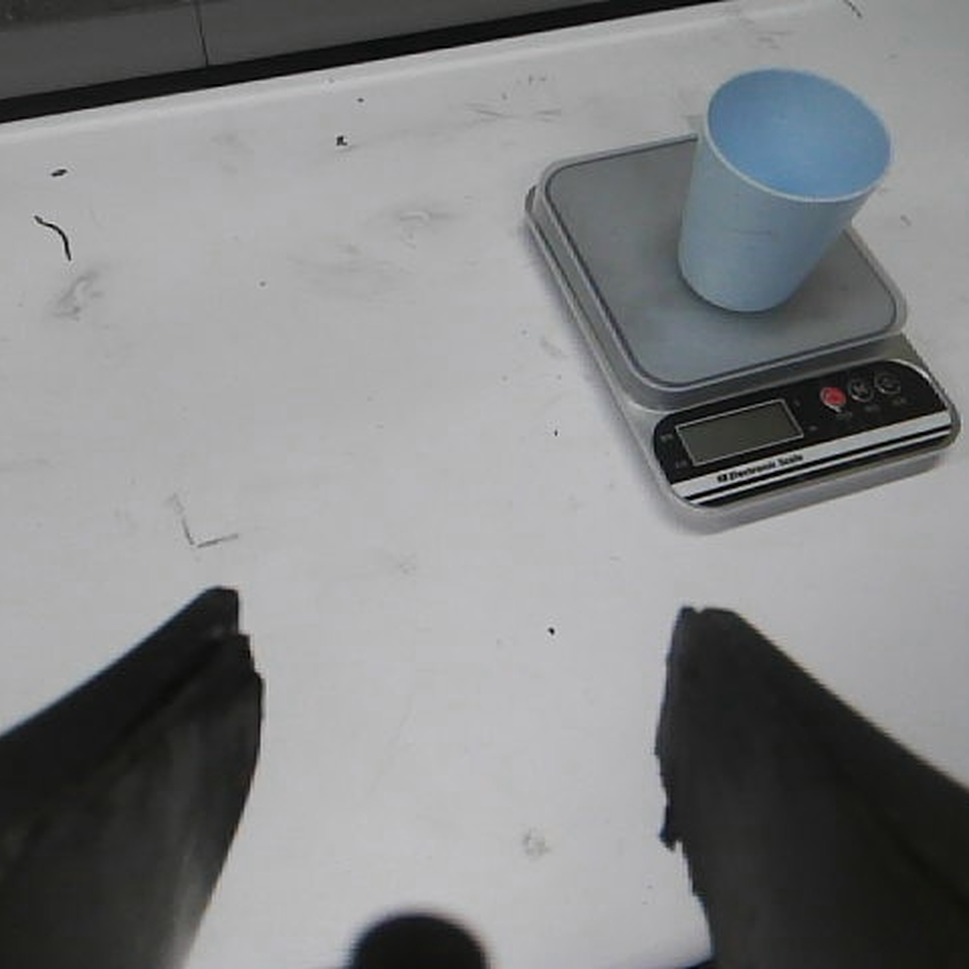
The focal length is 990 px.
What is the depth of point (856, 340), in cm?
45.2
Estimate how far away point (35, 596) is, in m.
0.393
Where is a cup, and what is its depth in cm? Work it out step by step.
Position in the image: (792, 150)
Opposite edges: (700, 137), (835, 237)
Span in pixels = sqrt((835 - 700)^2 + (237 - 137)^2) = 168 px
True span: about 6.8 cm
Depth = focal length * true span / span in pixels = 990 * 6.8 / 168 = 40.1 cm
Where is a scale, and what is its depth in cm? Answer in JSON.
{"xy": [792, 404], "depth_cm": 44.5}
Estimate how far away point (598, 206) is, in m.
0.480
